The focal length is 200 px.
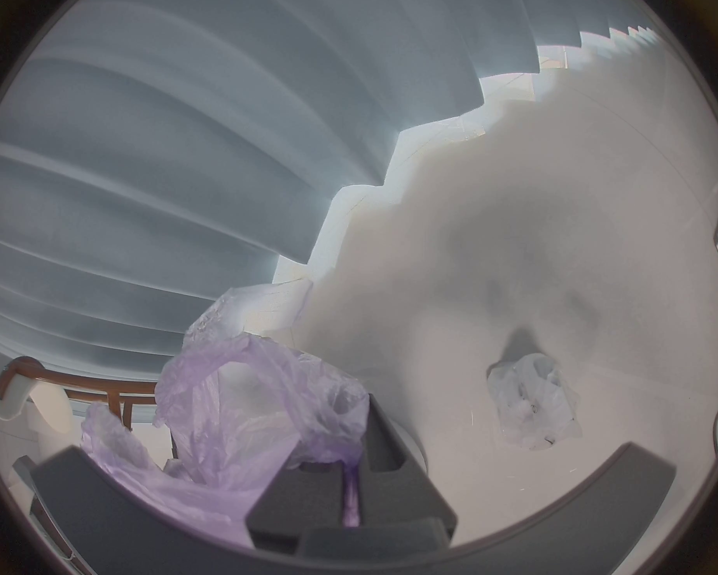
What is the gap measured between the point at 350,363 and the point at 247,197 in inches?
13.03

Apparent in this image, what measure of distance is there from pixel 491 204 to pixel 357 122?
23.5 cm

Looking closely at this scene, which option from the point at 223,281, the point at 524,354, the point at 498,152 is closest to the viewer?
the point at 524,354

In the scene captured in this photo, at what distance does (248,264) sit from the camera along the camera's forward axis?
17.21 inches

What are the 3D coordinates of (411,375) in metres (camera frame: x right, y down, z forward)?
(0.074, 0.124, 0.265)

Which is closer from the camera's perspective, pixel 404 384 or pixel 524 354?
pixel 524 354

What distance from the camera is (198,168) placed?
0.719ft

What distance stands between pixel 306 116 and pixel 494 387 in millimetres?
409

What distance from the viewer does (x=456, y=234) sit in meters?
0.272

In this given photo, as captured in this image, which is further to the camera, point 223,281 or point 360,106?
point 223,281

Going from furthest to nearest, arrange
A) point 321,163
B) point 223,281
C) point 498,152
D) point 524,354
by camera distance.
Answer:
1. point 223,281
2. point 321,163
3. point 498,152
4. point 524,354

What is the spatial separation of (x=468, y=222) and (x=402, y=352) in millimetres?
211

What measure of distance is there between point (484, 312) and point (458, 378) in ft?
0.296

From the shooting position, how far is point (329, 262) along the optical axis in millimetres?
425

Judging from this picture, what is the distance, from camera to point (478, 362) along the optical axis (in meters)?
0.217

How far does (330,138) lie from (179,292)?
1.365 feet

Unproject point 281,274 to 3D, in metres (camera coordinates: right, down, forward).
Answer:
(-0.202, -0.035, 0.502)

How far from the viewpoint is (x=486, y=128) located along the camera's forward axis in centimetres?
26.3

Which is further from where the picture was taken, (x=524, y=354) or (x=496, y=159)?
(x=496, y=159)

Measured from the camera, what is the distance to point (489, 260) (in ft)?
0.775

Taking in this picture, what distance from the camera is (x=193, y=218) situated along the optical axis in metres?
0.241

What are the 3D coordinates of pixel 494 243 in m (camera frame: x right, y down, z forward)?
(0.181, -0.059, 0.236)

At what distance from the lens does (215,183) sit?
246 mm
